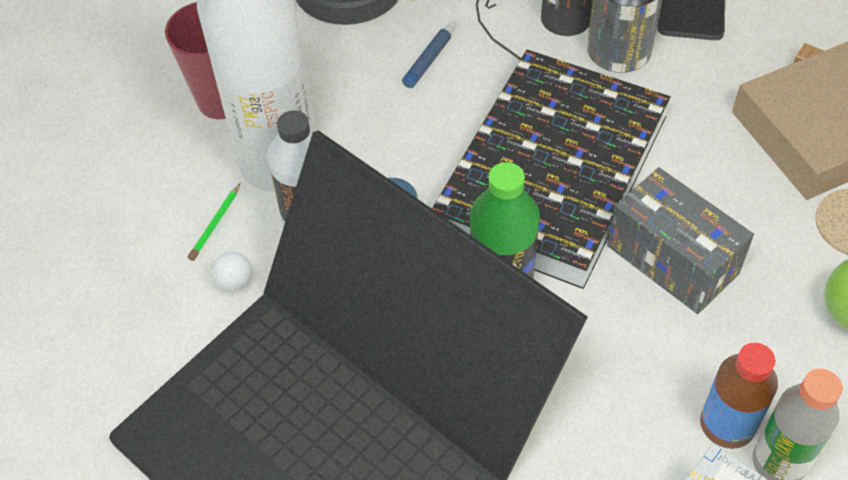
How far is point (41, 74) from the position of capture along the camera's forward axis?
4.271 feet

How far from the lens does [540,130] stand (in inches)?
46.81

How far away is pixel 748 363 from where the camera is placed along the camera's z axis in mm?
927

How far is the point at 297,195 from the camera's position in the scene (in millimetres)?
1049

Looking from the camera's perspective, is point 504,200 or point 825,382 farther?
point 504,200

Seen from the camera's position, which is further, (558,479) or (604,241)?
(604,241)

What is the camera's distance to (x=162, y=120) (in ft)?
4.123

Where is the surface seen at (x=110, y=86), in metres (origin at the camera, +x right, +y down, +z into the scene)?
(-0.358, -0.175, 1.288)

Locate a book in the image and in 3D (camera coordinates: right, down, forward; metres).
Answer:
(561,156), at (0.142, -0.086, 1.168)

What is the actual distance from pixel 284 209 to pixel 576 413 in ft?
1.152

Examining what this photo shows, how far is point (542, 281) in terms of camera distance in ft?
3.683

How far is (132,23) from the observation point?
134.5 centimetres

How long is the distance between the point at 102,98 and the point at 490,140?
44.7 centimetres

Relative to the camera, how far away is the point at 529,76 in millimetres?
1233

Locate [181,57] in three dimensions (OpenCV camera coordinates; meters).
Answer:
(-0.251, -0.189, 1.167)

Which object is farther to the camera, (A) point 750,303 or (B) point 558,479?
(A) point 750,303

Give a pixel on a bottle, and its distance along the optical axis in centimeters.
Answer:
(740, 396), 94.4 centimeters

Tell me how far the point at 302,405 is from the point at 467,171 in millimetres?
298

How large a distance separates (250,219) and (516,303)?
0.361 meters
